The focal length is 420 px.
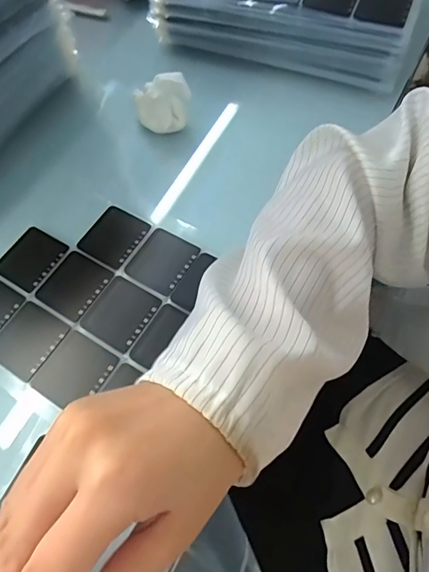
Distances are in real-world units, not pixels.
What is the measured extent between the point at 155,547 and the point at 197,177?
527 millimetres

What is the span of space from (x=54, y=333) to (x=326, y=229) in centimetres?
23.8

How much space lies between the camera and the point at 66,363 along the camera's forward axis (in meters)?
0.34

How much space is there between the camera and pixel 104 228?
39.1 cm

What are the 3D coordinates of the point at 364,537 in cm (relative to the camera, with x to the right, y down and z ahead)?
(12.3, 20.6, 34.3)

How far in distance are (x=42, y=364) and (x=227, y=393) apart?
0.21 m

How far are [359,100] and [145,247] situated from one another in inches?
11.27

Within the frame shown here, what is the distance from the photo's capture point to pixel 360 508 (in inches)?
13.70

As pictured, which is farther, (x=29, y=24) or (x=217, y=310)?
(x=29, y=24)

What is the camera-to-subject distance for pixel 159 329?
0.35 metres

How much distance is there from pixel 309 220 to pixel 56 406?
0.764 ft

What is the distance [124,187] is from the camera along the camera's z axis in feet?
2.22

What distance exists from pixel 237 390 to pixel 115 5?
586 millimetres

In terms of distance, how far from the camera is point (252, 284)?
0.23 meters

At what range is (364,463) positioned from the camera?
0.36 meters

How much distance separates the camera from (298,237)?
0.813 feet

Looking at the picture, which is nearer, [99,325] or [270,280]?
[270,280]

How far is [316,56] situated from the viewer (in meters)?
0.44

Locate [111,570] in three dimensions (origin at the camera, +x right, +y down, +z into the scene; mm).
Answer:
(-39, 108, 159)

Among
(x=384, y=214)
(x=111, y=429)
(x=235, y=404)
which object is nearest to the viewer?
(x=111, y=429)

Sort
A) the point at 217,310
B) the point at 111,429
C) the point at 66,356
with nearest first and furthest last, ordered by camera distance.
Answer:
1. the point at 111,429
2. the point at 217,310
3. the point at 66,356

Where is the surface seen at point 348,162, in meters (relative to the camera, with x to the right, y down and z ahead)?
(0.087, -0.080, 0.271)
